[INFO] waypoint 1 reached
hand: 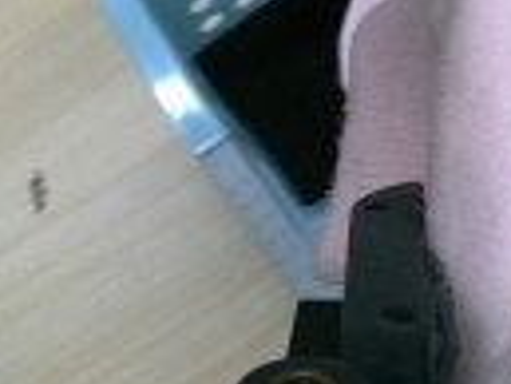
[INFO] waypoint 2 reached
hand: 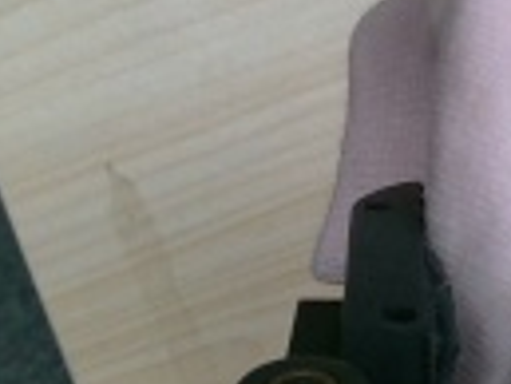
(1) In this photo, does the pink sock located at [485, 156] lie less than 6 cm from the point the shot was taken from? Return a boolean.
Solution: false
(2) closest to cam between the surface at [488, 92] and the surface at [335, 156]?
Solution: the surface at [488, 92]
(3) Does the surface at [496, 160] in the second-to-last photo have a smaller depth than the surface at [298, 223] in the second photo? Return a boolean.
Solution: true
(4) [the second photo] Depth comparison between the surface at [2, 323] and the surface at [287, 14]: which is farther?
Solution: the surface at [2, 323]
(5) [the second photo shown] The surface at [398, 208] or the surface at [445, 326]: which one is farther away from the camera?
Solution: the surface at [398, 208]
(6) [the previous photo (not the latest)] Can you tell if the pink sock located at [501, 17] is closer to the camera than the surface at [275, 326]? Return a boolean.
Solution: true
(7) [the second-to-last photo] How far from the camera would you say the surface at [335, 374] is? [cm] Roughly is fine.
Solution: approx. 7 cm
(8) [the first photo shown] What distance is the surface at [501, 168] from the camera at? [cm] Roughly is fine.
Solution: approx. 9 cm
